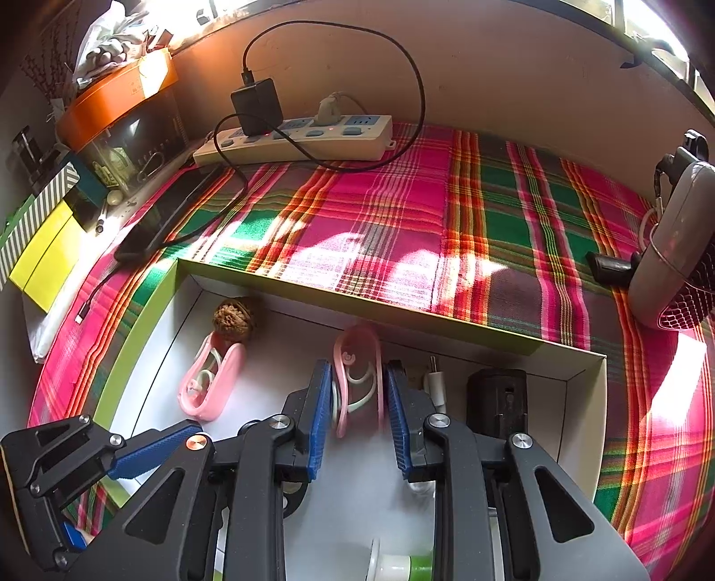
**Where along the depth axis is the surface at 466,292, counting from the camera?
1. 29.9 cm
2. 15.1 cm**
2. 15.1 cm

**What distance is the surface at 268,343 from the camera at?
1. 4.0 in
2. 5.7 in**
2. 5.7 in

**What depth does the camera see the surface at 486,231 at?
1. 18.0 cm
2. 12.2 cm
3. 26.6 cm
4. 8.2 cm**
1. 18.0 cm

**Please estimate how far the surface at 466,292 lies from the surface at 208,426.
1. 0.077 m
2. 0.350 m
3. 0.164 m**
3. 0.164 m

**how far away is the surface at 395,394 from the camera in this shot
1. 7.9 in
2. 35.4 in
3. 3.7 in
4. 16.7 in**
3. 3.7 in

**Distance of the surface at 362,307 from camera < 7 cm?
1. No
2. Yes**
1. No

